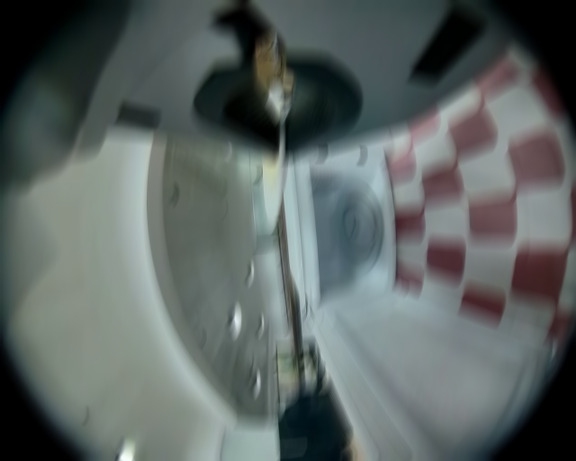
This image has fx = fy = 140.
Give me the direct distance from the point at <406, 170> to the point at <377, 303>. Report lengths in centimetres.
30 cm

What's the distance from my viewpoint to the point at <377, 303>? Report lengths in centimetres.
22 cm

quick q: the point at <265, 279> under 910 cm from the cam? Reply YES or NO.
YES

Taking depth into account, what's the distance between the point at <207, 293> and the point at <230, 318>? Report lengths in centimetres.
157 cm

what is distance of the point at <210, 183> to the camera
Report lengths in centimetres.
459 cm

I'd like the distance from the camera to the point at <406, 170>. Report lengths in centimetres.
24 cm

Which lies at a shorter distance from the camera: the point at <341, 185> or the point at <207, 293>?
The point at <341, 185>

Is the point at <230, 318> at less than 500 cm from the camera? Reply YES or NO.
YES

